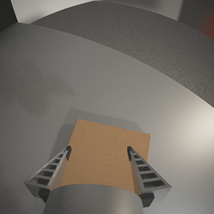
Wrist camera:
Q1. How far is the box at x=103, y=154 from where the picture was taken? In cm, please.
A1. 22.1cm

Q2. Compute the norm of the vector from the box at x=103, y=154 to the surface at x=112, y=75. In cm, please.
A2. 23.3cm

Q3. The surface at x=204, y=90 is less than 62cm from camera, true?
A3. no

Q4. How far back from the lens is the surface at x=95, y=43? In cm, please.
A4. 46.9cm

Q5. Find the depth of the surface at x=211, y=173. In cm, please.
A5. 20.2cm

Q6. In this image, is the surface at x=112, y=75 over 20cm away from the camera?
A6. yes

